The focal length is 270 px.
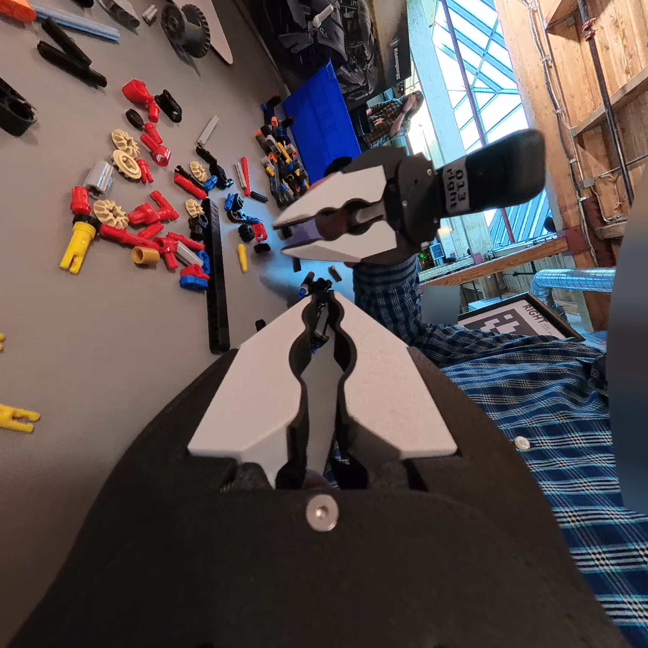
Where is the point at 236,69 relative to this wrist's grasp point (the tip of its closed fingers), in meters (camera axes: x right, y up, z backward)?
(-0.104, 0.287, -0.171)

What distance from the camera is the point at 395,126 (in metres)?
2.952

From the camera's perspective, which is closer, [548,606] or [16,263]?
[548,606]

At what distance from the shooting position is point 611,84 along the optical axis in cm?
285.7

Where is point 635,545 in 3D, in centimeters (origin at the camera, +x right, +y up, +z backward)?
(17.9, -12.8, -15.6)

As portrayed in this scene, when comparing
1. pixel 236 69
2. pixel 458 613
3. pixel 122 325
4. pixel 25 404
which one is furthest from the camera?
pixel 236 69

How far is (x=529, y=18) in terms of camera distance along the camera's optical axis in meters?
3.231

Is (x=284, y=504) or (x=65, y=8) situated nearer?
(x=284, y=504)

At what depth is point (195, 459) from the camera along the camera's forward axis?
0.202 feet

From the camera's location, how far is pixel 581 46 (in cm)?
308.7

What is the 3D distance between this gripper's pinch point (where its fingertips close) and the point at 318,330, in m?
0.108

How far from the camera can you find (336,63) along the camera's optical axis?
56.9 centimetres

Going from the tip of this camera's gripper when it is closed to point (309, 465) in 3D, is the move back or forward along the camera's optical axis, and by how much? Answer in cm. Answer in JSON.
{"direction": "forward", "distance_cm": 5.3}

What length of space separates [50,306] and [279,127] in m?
0.354

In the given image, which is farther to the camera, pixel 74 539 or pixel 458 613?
pixel 74 539

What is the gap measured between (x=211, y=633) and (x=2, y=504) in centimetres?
7.0

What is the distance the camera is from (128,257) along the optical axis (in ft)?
0.387

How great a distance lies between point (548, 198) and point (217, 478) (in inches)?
194.76

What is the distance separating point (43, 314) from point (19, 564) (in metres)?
0.066

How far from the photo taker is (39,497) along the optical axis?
0.238 ft

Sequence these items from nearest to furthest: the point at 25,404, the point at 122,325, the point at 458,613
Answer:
1. the point at 458,613
2. the point at 25,404
3. the point at 122,325

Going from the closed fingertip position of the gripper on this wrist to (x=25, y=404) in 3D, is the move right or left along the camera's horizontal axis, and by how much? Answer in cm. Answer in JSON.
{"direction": "left", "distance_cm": 8.3}

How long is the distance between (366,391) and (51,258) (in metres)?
0.113

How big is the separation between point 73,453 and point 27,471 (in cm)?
1.0

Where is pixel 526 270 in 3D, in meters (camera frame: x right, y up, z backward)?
(3.641, 0.969, -4.892)

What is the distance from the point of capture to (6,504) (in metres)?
0.067

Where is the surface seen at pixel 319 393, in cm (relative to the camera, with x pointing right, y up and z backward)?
(-0.5, -6.6, -26.0)
